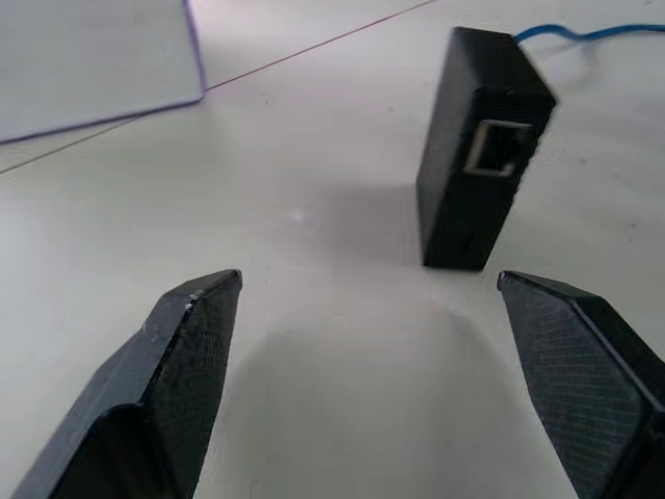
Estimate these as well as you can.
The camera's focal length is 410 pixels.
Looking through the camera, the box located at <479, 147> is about 4.0 in away.
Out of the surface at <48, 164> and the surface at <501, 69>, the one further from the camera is the surface at <48, 164>.
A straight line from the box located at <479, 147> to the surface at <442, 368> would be 2.3 in long.
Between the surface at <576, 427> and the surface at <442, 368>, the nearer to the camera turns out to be the surface at <576, 427>.
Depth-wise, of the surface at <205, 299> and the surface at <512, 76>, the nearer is the surface at <205, 299>.
